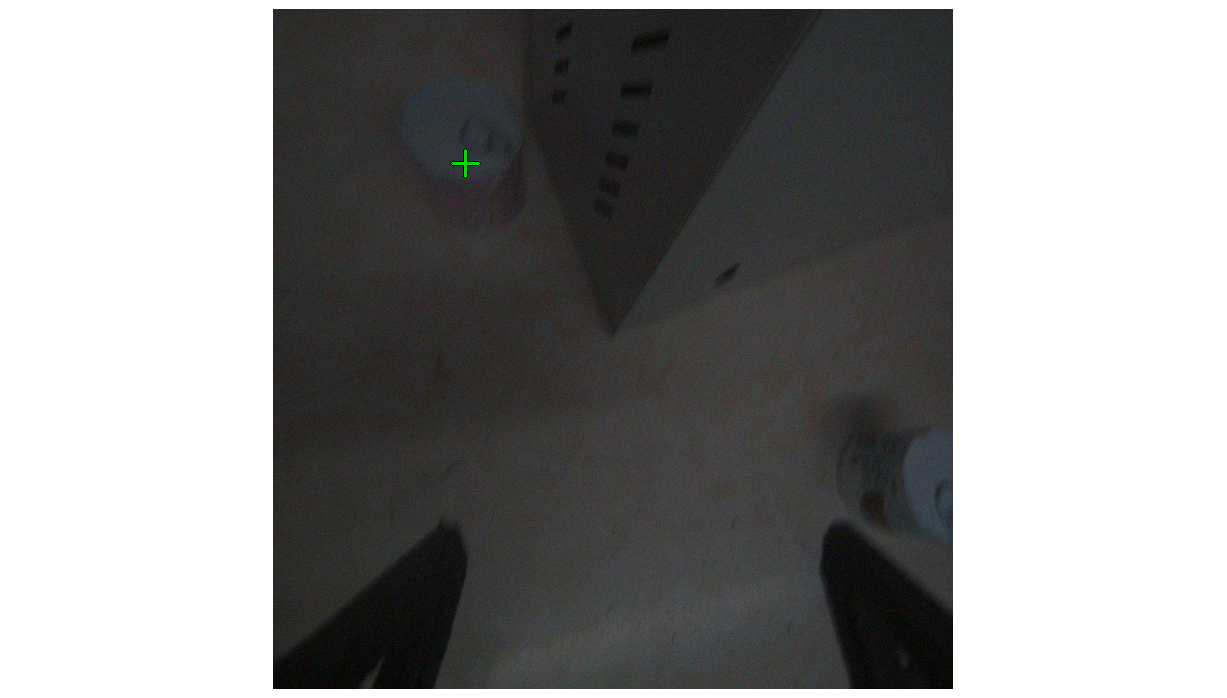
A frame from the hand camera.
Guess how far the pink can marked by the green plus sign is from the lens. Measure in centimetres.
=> 24.3 centimeters
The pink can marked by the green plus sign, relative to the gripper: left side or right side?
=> left
